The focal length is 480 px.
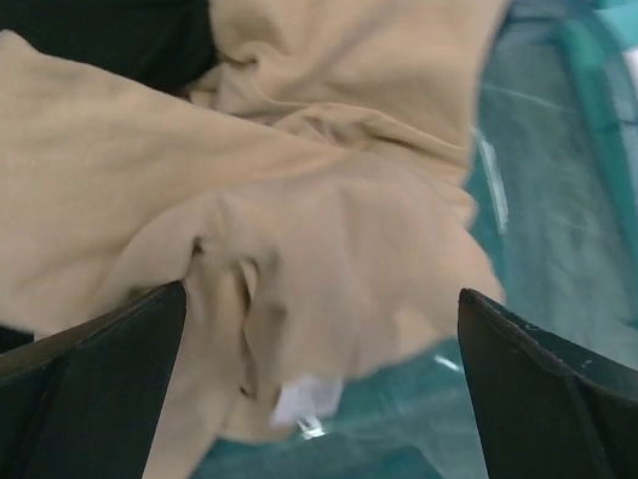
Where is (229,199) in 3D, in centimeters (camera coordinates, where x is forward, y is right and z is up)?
(14.4, -2.7, 1.2)

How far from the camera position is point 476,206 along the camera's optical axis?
0.951ft

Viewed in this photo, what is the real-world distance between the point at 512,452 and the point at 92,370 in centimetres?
8.9

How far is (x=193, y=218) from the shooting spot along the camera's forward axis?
0.143m

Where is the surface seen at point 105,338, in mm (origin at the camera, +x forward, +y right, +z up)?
(102, -45, -21)

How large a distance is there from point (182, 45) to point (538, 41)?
233mm

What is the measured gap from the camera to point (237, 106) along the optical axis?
0.572ft

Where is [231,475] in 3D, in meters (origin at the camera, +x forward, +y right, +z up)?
(0.253, -0.046, -0.126)

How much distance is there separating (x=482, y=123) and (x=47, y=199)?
9.46 inches

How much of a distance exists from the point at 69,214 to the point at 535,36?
28.5 cm

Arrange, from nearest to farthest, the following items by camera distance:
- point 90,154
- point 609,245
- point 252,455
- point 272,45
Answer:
point 90,154 → point 272,45 → point 252,455 → point 609,245

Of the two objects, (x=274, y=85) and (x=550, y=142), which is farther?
(x=550, y=142)

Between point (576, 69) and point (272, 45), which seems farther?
point (576, 69)

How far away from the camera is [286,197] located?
15.0cm

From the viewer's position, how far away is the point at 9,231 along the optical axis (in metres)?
0.140

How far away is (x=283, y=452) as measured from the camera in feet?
0.852

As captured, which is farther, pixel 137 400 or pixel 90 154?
pixel 90 154

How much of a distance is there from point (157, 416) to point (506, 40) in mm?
285

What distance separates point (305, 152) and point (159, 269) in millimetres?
68

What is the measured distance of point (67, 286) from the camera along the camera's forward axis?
15.0 cm

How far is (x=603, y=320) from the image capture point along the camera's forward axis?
1.023 feet

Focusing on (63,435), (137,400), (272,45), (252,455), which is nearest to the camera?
(63,435)

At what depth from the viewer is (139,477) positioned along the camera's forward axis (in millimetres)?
121
